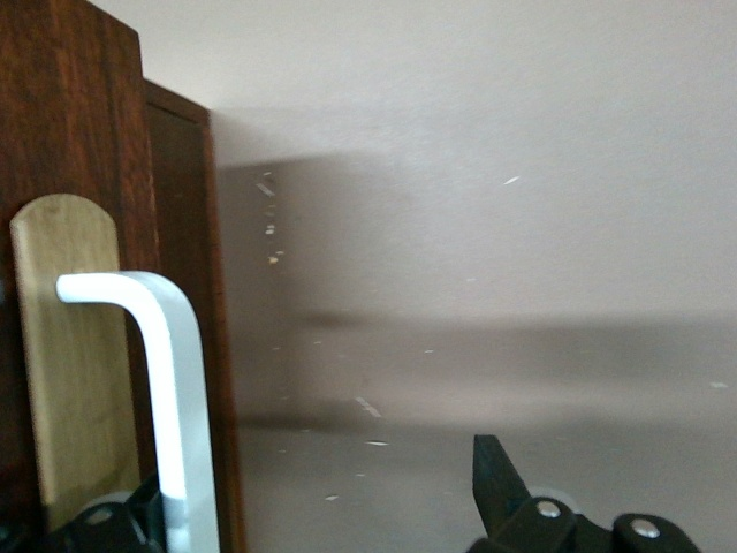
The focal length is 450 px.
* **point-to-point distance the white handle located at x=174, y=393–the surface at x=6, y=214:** 0.067 m.
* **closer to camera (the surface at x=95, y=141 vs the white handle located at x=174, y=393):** The white handle located at x=174, y=393.
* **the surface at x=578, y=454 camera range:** 0.235 m.
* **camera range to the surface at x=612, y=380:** 0.227 m.
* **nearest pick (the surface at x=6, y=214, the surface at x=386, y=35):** The surface at x=6, y=214.
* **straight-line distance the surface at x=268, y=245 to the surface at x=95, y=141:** 0.130 m.
